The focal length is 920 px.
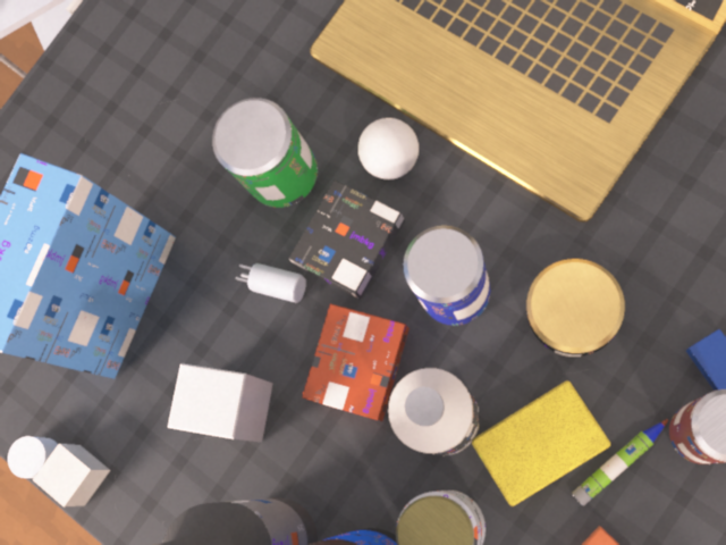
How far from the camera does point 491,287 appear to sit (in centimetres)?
87.2

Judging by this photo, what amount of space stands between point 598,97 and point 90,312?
20.24 inches

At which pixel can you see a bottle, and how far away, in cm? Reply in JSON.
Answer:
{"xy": [433, 412], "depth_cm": 71.5}

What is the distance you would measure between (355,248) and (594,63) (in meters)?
0.290

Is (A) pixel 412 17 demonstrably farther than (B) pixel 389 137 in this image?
Yes

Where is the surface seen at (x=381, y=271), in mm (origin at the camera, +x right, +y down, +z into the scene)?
(18, -1, 895)

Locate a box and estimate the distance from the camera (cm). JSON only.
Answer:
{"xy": [73, 269], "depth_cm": 78.4}

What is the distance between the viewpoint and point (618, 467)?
80.3 centimetres

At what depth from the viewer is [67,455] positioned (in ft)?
2.854

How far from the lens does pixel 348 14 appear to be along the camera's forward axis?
3.107 feet

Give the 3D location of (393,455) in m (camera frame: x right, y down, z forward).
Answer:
(0.028, 0.169, 0.855)

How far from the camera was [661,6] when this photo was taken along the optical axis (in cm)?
88.7

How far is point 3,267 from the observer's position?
745 millimetres

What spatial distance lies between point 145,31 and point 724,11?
0.588m

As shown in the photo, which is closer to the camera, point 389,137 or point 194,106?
point 389,137

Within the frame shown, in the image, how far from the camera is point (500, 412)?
845mm

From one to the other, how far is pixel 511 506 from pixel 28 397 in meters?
0.490

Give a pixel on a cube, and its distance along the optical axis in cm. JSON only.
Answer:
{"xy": [70, 475], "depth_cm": 86.5}

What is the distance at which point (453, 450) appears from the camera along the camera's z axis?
31.11 inches

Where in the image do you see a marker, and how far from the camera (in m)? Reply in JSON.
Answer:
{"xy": [617, 463], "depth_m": 0.803}

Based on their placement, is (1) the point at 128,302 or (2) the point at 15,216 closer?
(2) the point at 15,216
